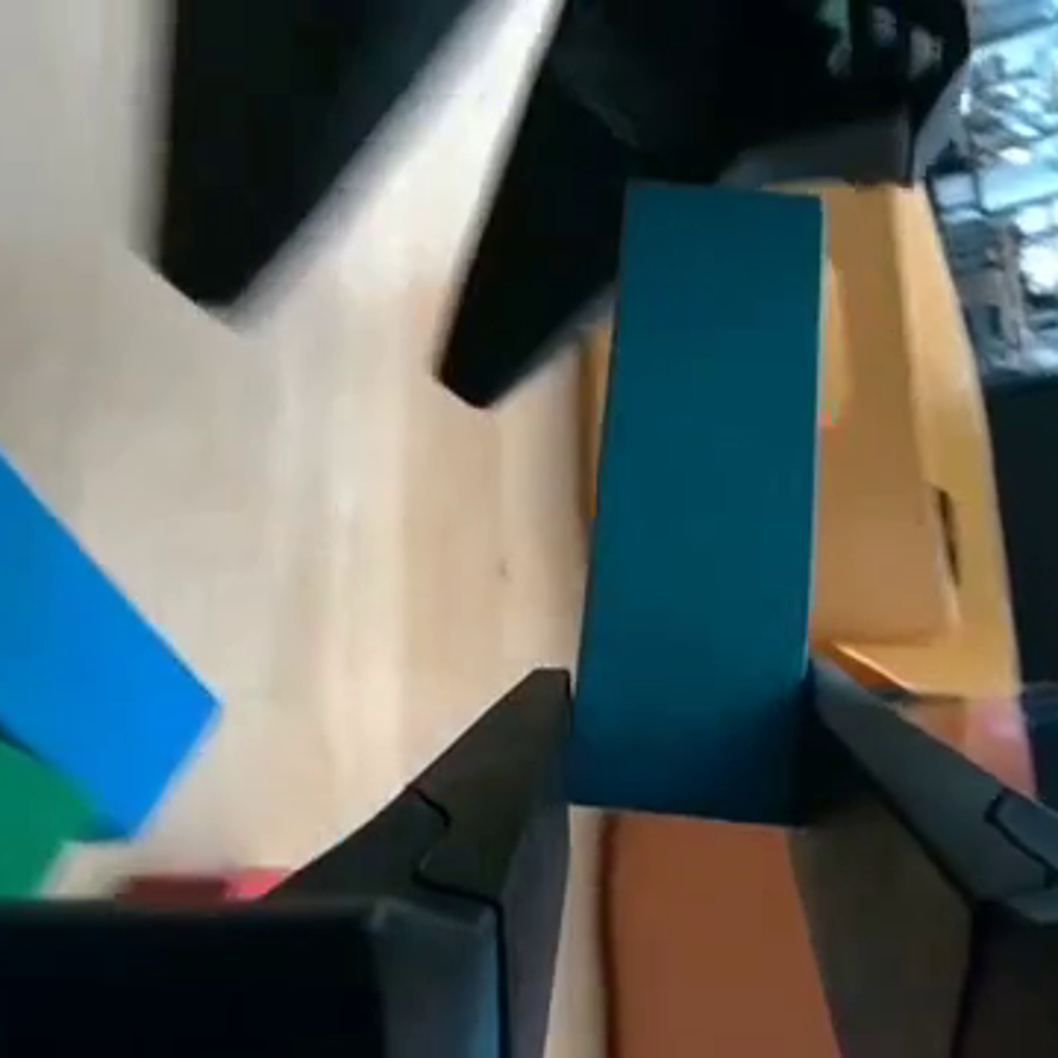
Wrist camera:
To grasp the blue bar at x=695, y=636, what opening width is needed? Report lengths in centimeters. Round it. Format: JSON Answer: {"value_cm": 2}
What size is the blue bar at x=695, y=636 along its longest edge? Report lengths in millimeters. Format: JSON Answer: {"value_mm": 71}
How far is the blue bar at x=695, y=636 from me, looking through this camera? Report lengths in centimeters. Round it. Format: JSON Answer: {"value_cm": 10}
